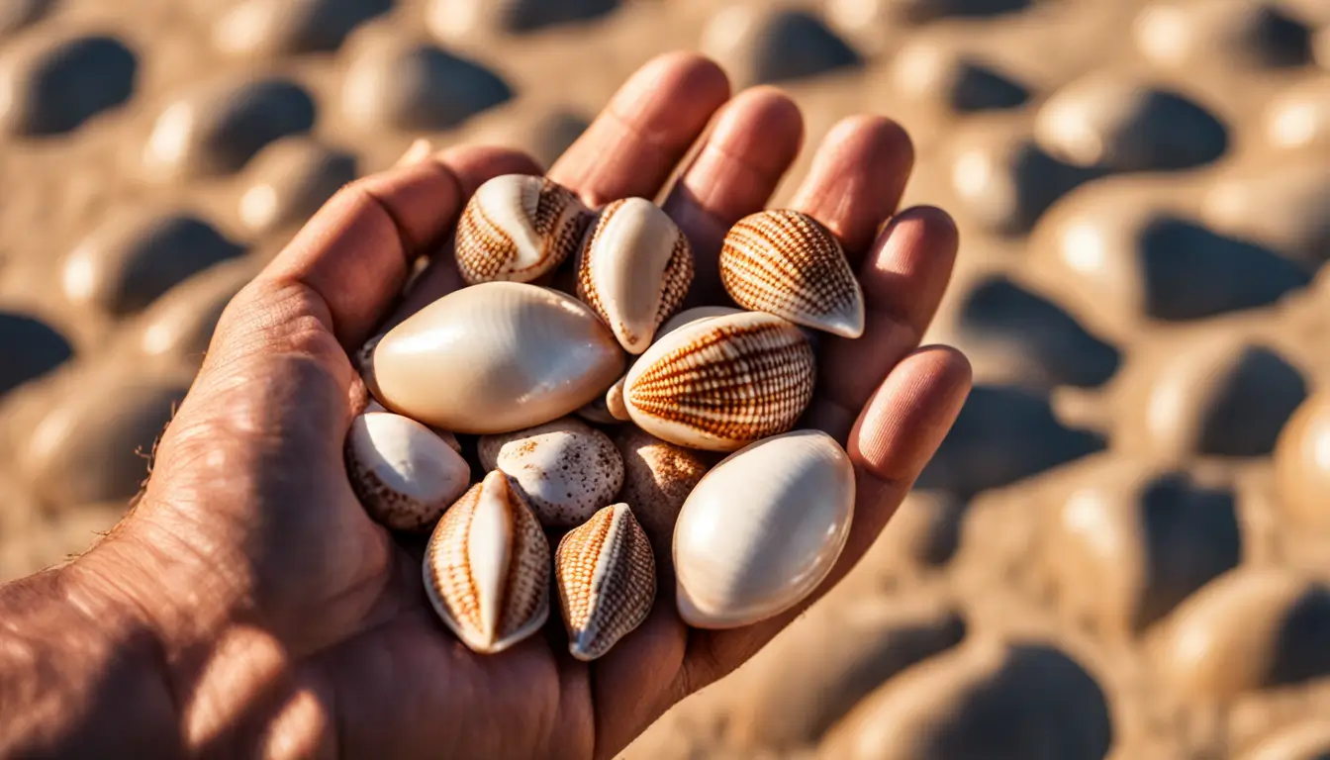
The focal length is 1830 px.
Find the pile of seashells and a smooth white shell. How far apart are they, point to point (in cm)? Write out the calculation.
Pile of seashells: at (645, 414), depth ~ 39.0 cm
Smooth white shell: at (494, 359), depth ~ 39.2 cm
Offset in the image plane ~ 3.4 cm
Depth offset = 39.2 - 39.0 = 0.2 cm
Distance = sqrt(offset in the image plane**2 + depth offset**2) = sqrt(3.4**2 + 0.2**2) = 3.4 cm
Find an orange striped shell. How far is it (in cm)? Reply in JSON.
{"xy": [722, 382], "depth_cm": 38.8}
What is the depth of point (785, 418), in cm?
39.8
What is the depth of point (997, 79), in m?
0.533
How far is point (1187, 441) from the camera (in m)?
0.453
